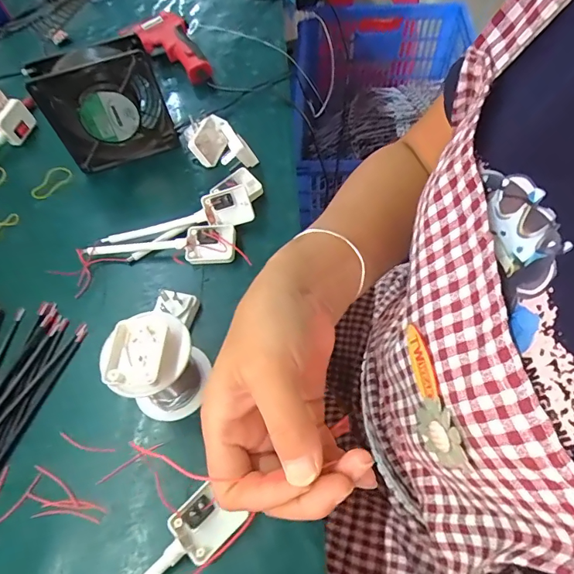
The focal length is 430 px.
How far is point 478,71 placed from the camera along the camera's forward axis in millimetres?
236

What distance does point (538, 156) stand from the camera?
185 millimetres

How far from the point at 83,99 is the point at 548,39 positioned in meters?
0.415

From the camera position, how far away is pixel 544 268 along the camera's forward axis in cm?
17.4

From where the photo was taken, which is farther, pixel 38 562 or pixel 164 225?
pixel 164 225

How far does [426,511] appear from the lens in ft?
0.860

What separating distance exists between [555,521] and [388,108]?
3.905 feet

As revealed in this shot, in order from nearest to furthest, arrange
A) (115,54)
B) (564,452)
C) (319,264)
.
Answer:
(564,452), (319,264), (115,54)

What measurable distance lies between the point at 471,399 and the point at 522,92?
144 mm

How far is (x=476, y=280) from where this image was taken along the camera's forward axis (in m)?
0.194

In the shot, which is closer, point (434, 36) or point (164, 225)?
point (164, 225)

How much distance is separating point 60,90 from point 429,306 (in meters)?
0.426

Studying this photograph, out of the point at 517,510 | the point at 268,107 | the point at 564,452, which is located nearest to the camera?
the point at 564,452

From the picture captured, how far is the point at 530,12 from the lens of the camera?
0.676 ft

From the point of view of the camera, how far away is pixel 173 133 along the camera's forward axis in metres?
0.514

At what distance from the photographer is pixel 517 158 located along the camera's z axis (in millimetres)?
192

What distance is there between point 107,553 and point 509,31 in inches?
16.07

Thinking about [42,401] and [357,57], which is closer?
[42,401]

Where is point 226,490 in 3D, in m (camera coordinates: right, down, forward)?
(-0.029, 0.097, 0.206)

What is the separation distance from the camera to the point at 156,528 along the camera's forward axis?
0.308 metres

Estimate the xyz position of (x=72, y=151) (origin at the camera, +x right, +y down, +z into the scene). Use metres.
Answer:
(-0.246, -0.156, 0.493)

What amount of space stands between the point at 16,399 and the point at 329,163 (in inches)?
28.52

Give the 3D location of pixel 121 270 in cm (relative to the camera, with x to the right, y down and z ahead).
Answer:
(-16.9, -1.7, 43.9)
